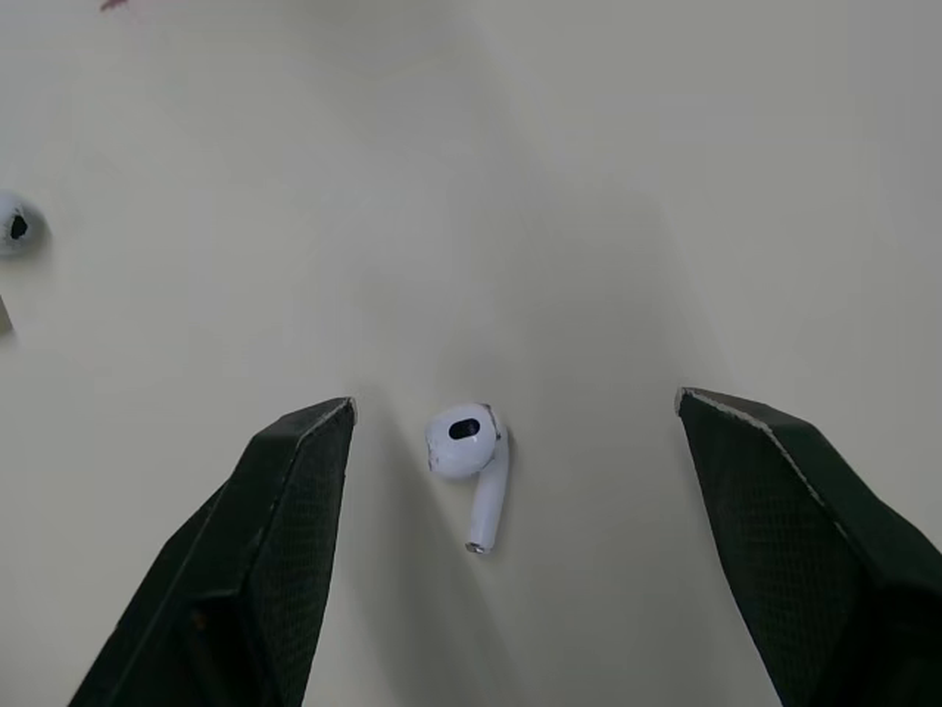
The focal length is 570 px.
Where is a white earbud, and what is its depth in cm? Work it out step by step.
Pixel: (465, 438)
Opposite edges: (464, 405), (478, 552)
Size in pixels = sqrt((478 - 464)**2 + (552 - 405)**2) = 148 px
Real size ~ 3.0 cm
Distance from the camera = focal length * real size / size in pixels = 570 * 3.0 / 148 = 11.6 cm
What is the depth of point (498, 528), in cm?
12.1
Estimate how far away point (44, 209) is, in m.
0.13
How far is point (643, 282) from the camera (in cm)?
13.1
